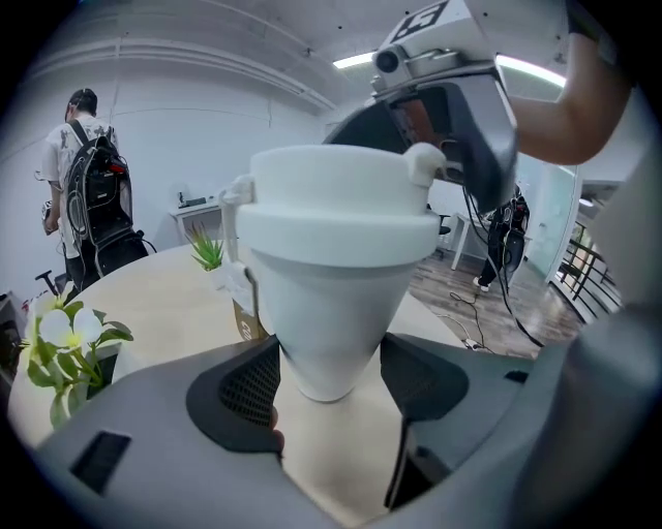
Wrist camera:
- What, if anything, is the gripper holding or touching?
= The gripper is holding a white, tapered container between its jaws.
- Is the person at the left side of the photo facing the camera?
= No, the person is facing away.
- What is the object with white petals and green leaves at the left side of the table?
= A flowering plant
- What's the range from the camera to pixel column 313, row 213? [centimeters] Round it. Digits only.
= 3
